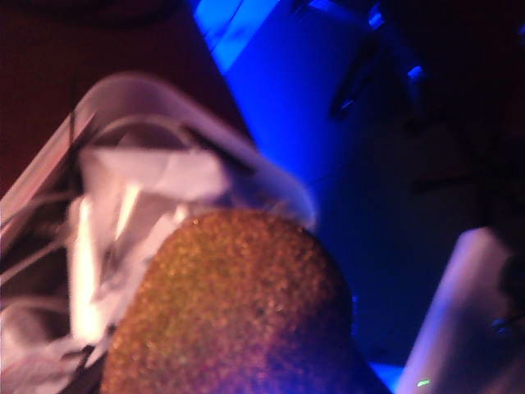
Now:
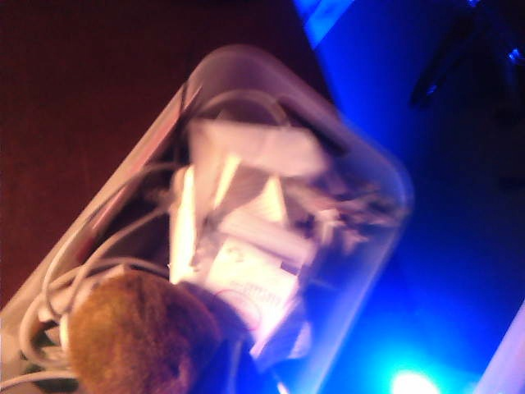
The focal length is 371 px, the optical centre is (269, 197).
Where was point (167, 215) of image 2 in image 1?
[64, 248]
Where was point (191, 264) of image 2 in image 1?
[93, 302]
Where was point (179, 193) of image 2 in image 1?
[75, 225]
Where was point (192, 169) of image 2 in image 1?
[88, 199]
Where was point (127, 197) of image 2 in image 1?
[15, 233]
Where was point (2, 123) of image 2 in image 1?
out of view
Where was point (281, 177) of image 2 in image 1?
[185, 201]
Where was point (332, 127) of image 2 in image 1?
[238, 149]
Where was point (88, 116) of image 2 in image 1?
out of view
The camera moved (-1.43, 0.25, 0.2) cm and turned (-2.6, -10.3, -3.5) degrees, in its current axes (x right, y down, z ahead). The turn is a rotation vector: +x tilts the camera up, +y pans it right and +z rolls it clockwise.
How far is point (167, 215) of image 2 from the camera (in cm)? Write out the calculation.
Match in image 1: (64, 248)
Lens distortion: small
With the camera's turn undone = (64, 248) rotated by (2.6, 10.3, 3.5) degrees = (143, 218)
Shift in x = 143 - 167 = -24 px
Pixels from centre = 143 - 269 = -126 px
Depth = (focal length * move right - pixels from centre * move ahead) / shift = (371 * (-1.43) - (-126) * 0.2) / (-24) = (-530.53 - (-25.2)) / (-24) = -505.33 / (-24) = 21.1 cm
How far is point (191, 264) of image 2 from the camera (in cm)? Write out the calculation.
Match in image 1: (93, 302)
Lens distortion: small
With the camera's turn undone = (93, 302) rotated by (2.6, 10.3, 3.5) degrees = (165, 270)
Shift in x = 165 - 191 = -26 px
Pixels from centre = 165 - 269 = -104 px
Depth = (focal length * move right - pixels from centre * move ahead) / shift = (371 * (-1.43) - (-104) * 0.2) / (-26) = (-530.53 - (-20.8)) / (-26) = -509.73 / (-26) = 19.6 cm
